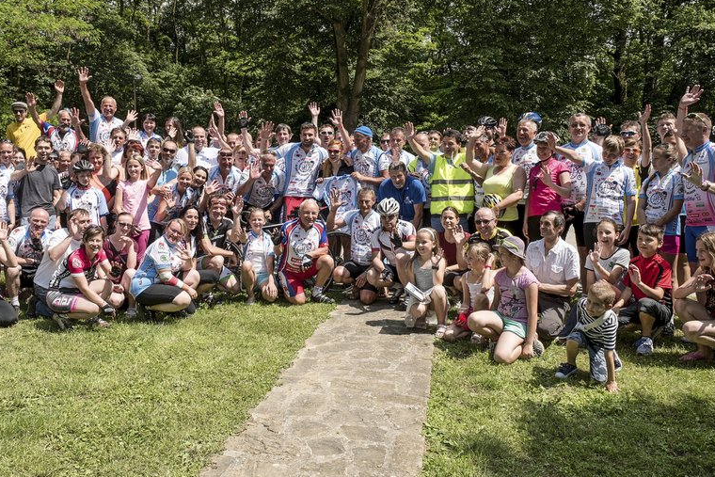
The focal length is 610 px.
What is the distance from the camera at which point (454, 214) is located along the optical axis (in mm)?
7352

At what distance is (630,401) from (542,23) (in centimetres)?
1599

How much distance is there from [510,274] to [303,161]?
3.77 metres

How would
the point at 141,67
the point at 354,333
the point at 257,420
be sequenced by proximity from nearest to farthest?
the point at 257,420, the point at 354,333, the point at 141,67

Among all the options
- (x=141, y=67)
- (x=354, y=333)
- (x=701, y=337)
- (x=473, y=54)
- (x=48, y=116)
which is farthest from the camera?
(x=141, y=67)

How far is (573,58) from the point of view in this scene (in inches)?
763

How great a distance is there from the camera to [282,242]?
8347 millimetres

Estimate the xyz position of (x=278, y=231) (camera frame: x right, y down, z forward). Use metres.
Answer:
(-1.13, -0.10, 8.67)

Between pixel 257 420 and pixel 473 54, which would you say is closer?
pixel 257 420

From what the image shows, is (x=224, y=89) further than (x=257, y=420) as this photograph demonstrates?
Yes

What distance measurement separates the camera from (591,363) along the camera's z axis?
5333 mm

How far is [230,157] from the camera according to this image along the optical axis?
28.5 ft

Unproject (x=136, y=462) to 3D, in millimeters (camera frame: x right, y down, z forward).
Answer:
(-1413, 1431, 3881)

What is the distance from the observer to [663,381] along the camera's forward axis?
538 cm

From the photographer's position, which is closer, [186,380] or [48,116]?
[186,380]

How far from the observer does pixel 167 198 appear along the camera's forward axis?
7.85 meters

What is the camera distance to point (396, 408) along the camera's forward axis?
189 inches

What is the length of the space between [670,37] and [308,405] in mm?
23771

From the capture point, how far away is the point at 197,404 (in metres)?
4.73

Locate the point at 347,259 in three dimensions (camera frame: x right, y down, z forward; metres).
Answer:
(-0.14, 0.29, 8.47)

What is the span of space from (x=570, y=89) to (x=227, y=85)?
555 inches

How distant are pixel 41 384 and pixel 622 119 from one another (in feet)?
79.5

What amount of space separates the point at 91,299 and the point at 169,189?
6.22 ft
